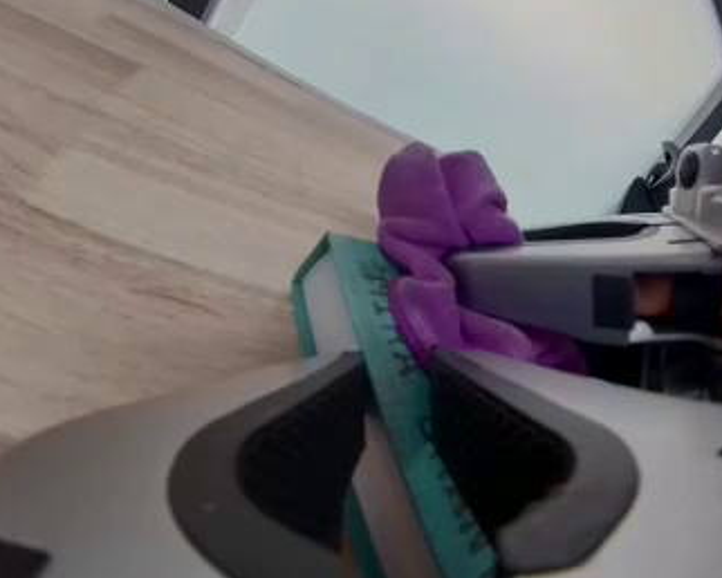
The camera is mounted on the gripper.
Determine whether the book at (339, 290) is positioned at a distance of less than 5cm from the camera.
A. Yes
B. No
B.
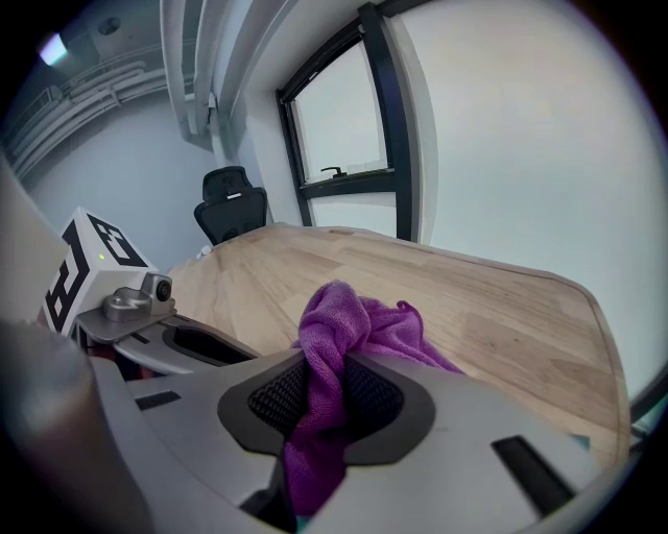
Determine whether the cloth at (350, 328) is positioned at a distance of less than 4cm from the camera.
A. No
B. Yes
A.
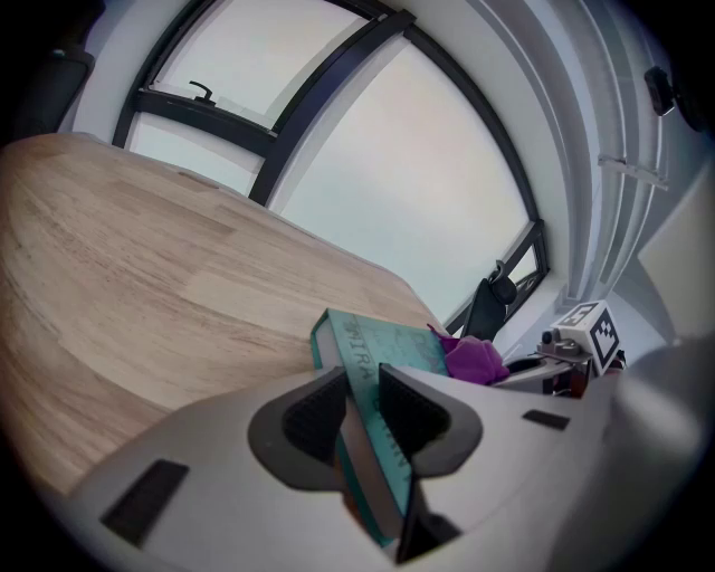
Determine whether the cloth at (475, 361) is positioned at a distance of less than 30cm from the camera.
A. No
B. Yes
B.
